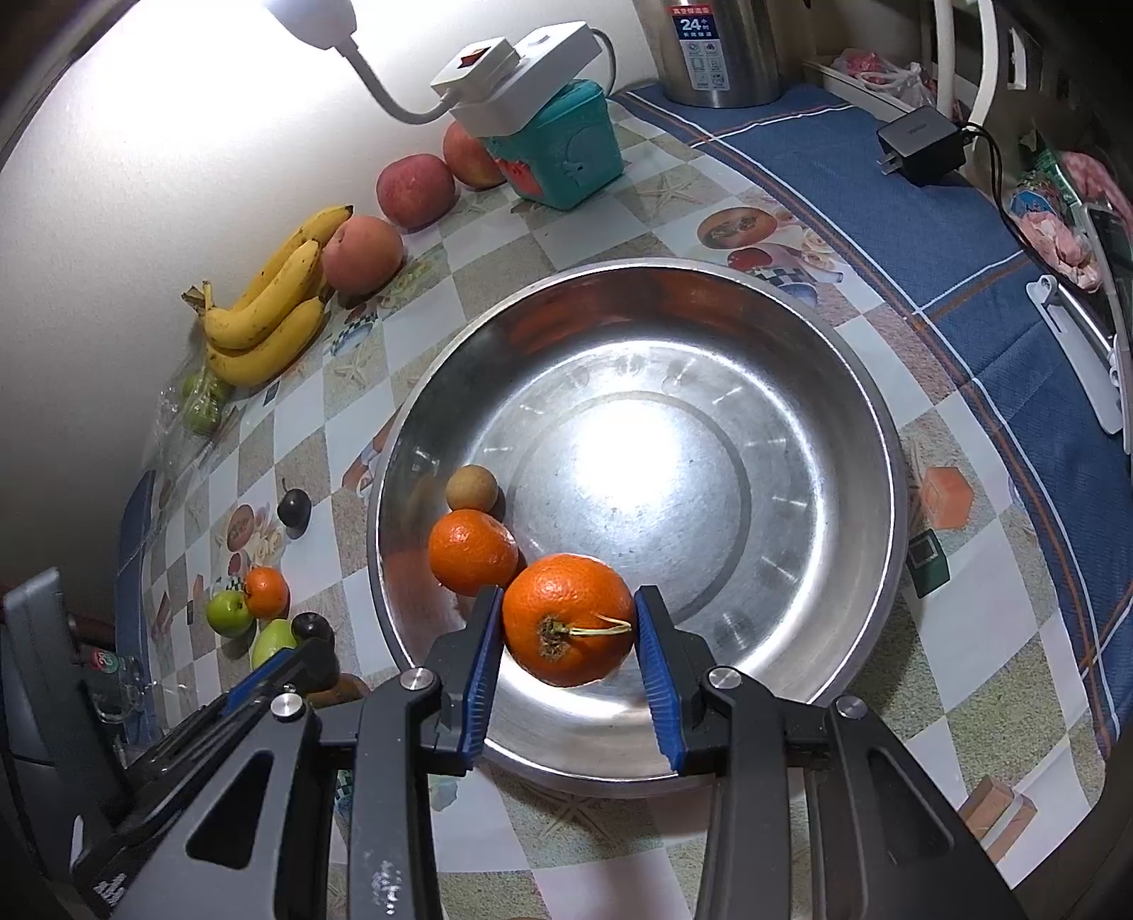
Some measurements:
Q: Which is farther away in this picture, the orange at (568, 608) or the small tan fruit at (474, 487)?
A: small tan fruit
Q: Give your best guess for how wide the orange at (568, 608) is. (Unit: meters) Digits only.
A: 0.033
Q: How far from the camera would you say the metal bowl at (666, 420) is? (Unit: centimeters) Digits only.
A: 19.8
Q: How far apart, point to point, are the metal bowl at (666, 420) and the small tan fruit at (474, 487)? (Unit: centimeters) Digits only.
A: 9.5
